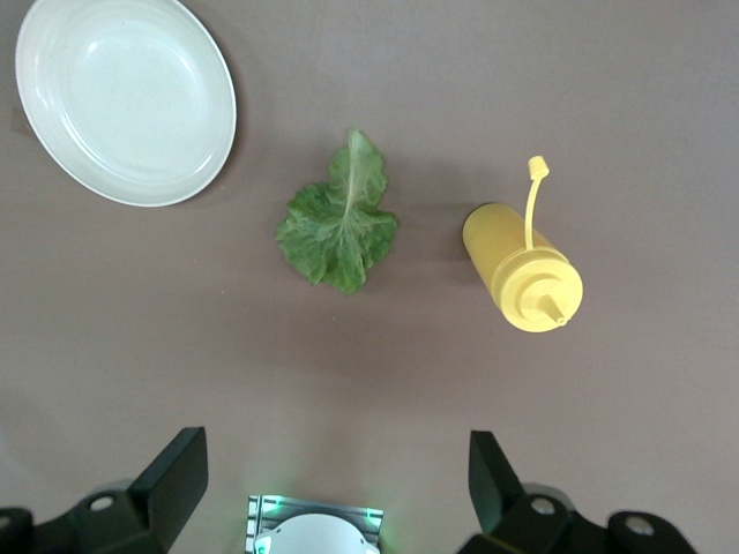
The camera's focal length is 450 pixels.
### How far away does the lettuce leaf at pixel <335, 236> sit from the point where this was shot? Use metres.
0.47

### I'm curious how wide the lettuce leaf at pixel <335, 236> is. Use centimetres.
14

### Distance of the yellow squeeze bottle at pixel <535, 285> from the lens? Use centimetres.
32

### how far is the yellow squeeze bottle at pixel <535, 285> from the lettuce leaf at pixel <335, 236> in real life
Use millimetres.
220

